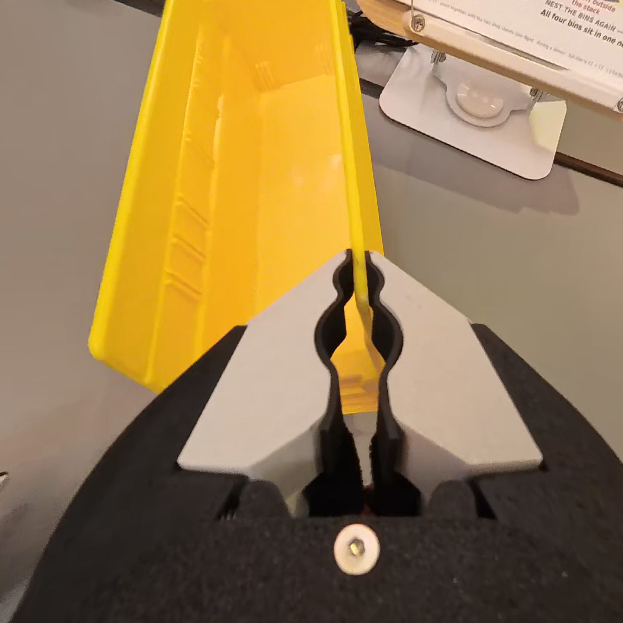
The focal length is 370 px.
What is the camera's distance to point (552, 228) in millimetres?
384

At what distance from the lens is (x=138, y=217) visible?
0.182 m

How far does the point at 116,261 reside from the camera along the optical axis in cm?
16.9

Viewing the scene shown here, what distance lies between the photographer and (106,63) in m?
0.440

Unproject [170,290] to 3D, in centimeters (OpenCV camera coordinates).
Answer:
(-6.7, -1.2, 19.6)

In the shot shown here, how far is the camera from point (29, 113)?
41.6 centimetres

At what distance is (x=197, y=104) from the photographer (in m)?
0.241

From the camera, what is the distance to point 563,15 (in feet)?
0.868

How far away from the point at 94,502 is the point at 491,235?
0.408m

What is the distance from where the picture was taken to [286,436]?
0.071m

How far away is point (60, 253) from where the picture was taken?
14.48 inches

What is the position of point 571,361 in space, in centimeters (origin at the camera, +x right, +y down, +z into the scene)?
(25.8, 4.8, 33.7)

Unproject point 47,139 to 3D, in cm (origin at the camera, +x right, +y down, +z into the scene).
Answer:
(-25.8, -17.5, 40.7)
